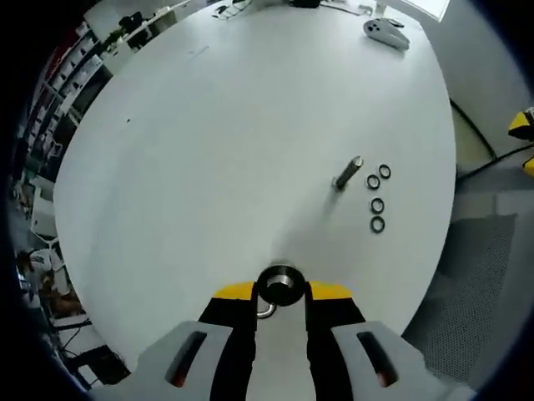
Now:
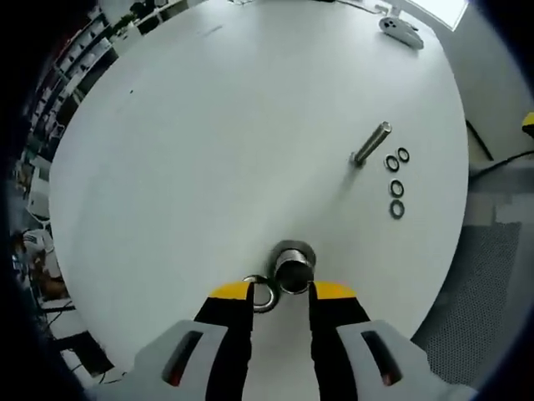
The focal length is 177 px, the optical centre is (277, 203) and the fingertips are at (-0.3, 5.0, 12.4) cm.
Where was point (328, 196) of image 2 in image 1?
[313, 219]
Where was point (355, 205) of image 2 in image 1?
[338, 225]
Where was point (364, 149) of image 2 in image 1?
[342, 178]
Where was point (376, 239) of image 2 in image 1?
[358, 253]
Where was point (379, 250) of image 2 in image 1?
[361, 262]
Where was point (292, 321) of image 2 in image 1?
[290, 324]
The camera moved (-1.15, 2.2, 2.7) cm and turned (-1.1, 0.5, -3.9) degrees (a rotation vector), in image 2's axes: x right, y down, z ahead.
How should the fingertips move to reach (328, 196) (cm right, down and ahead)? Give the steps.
Same point in image 1: (313, 219)
Lens distortion: small
Corrected for the turn = (313, 219) rotated by (1.1, -0.5, 3.9) degrees = (310, 218)
Shift in y = 218 - 196 = 22 px
Pixels from centre = 218 - 203 = 15 px
Depth = (focal length × move down - pixels from centre × move ahead) / shift = (177 × 2.2 - 15 × 2.7) / 22 = (389.4 - 40.5) / 22 = 348.9 / 22 = 15.9 cm
Right of the camera = (x - centre x) × depth / focal length = (328 - 277) × 15.9 / 177 = 4.6 cm
Down from the camera = (y - centre y) × depth / focal length = (196 - 203) × 15.9 / 177 = -0.6 cm
From the fingertips = (right, down, depth) - fingertips = (4.6, -0.6, 15.9) - (-0.3, 5.0, 12.4) = (4.9, -5.6, 3.5) cm
If I closed now, would that point be between the fingertips? no
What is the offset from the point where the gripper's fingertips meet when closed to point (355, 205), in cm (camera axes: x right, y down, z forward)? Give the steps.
Same point in image 1: (338, 225)
Lens distortion: small
Corrected for the turn = (338, 225) rotated by (1.1, -0.5, 3.9) degrees = (335, 226)
Shift in y = 226 - 205 = 21 px
Pixels from centre = 226 - 203 = 23 px
Depth = (focal length × move down - pixels from centre × move ahead) / shift = (177 × 2.2 - 23 × 2.7) / 21 = (389.4 - 62.1) / 21 = 327.3 / 21 = 15.6 cm
Right of the camera ≈ 7.4 cm
Down from the camera ≈ 0.2 cm
From the fingertips = (right, down, depth) - fingertips = (7.4, 0.2, 15.6) - (-0.3, 5.0, 12.4) = (7.7, -4.8, 3.2) cm
If I closed now, would that point be between the fingertips? no
